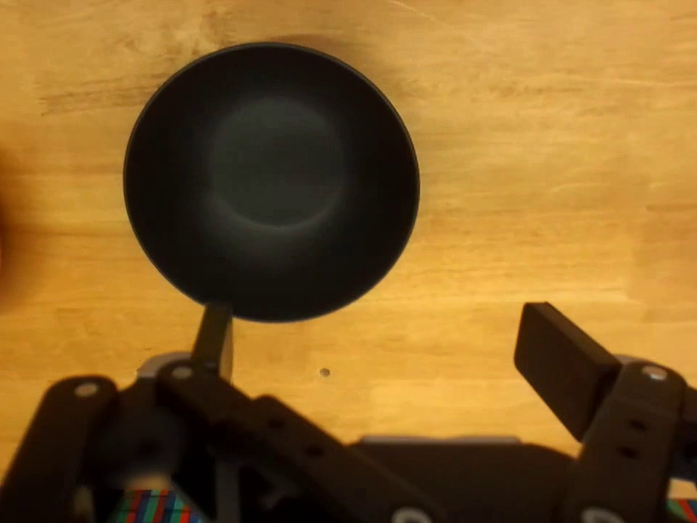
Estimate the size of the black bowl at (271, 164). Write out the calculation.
Physical span ≈ 17.2 cm
Edges: (124, 182), (418, 182)
Span in the image = 418 - 124 = 294 px
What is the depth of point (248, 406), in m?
0.096
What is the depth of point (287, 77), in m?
0.321
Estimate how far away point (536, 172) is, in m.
0.365
